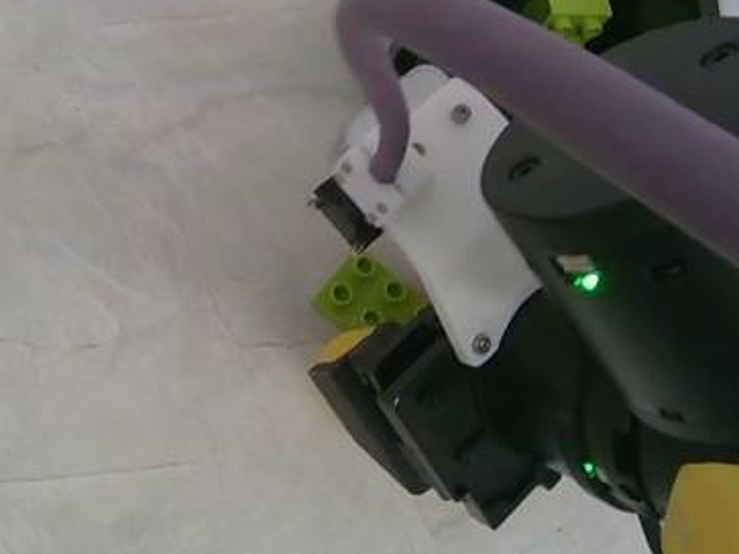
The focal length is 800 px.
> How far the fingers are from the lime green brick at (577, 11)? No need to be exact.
0.34 m
